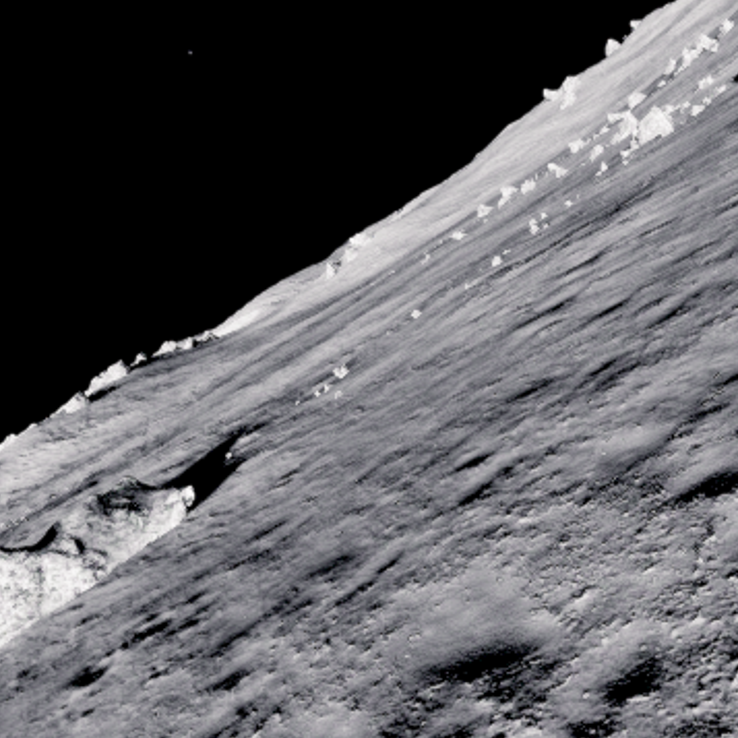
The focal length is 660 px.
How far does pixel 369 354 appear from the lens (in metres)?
27.4

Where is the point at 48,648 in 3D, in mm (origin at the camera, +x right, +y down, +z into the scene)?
(-7017, 6174, 14803)

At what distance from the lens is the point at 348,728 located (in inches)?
219

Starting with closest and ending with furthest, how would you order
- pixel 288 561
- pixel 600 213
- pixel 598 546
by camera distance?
1. pixel 598 546
2. pixel 288 561
3. pixel 600 213

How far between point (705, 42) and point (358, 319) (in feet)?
167

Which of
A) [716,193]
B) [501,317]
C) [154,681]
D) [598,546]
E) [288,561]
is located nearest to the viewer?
[598,546]

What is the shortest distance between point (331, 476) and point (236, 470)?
28.8 ft

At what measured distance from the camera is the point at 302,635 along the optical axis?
25.3ft

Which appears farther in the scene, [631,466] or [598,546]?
[631,466]

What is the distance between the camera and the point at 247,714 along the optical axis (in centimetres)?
687

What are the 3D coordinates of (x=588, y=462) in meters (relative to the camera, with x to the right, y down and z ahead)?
(2.41, 1.03, 7.09)

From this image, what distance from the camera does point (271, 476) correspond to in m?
17.5

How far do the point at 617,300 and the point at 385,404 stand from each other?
6673 mm

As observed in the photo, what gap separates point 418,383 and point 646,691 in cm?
1254

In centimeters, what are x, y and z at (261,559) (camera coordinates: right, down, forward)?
(-184, 331, 1147)

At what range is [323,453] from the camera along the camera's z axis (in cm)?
1614

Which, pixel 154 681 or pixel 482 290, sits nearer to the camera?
pixel 154 681

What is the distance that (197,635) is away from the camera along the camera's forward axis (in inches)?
392

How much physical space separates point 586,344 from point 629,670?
7250 millimetres

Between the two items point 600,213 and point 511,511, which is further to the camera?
point 600,213

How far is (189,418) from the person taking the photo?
47.7m

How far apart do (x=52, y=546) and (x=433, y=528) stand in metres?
14.4

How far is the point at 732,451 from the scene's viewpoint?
18.4 feet
